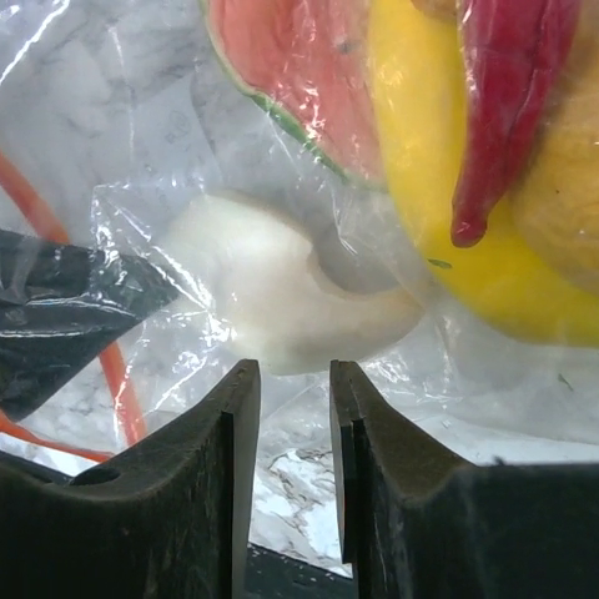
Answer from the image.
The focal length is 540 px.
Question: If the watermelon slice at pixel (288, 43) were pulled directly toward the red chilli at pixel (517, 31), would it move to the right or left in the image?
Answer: right

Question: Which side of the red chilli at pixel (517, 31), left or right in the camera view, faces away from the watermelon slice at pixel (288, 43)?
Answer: right

